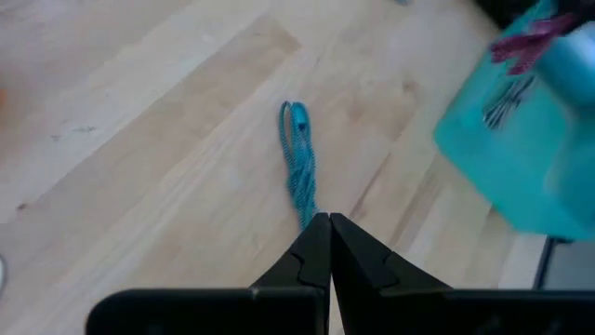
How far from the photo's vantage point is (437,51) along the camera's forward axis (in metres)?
0.382

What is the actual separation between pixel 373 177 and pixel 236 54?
0.175m

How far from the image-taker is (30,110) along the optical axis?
0.207m

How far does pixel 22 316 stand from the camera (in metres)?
0.181

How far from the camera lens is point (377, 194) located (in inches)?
11.65

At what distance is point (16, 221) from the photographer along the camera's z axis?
0.190 m

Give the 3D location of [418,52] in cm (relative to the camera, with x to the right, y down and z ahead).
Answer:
(14.6, -14.5, 36.8)

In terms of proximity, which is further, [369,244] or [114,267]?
[114,267]

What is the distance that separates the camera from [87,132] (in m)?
0.217

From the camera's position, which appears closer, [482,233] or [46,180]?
[46,180]

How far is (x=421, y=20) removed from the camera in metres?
0.385

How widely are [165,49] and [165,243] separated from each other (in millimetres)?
159

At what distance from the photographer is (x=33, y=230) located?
192mm

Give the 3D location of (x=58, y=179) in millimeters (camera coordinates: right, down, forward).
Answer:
(-165, 6, 204)

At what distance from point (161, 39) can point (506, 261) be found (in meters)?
0.420

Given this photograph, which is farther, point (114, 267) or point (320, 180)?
point (320, 180)

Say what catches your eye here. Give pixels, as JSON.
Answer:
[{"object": "teal braided cable", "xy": [299, 167]}]

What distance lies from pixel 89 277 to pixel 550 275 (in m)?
0.472
